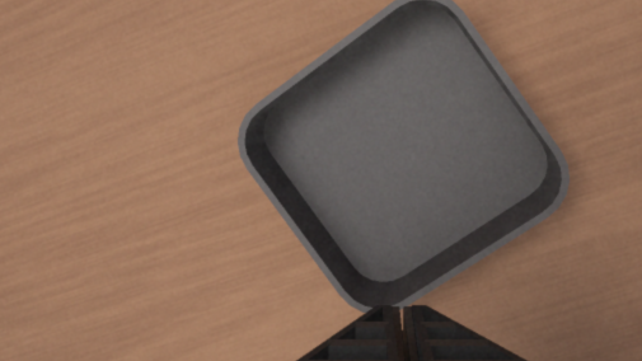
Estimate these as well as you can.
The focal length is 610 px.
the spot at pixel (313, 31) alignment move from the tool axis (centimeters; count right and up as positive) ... [-2.8, +4.1]
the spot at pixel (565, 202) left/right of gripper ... right
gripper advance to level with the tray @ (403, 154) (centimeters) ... 12.3
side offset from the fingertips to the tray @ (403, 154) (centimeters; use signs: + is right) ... +1.0
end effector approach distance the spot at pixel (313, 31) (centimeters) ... 14.1
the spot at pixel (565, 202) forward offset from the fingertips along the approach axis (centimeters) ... 11.4
